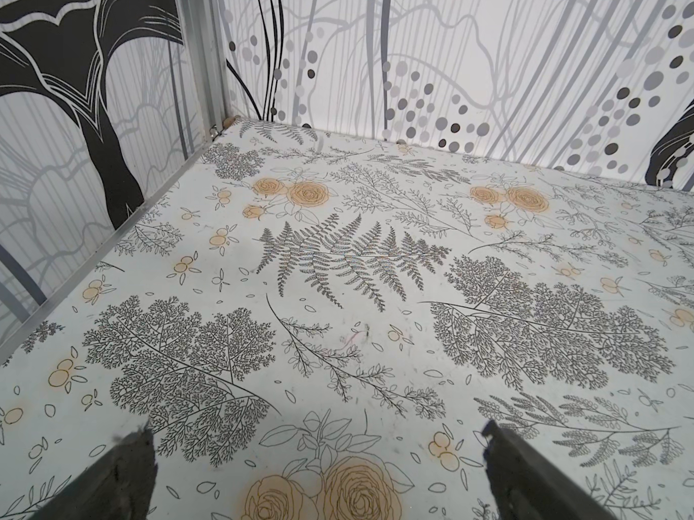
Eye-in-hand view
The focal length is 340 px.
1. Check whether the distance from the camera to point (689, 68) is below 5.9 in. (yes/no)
no
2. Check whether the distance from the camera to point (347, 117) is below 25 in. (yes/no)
yes
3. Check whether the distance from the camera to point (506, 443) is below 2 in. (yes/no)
no
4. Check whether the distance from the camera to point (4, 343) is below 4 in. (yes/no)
no
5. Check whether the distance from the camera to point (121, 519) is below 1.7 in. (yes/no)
no
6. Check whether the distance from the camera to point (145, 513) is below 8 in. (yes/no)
yes
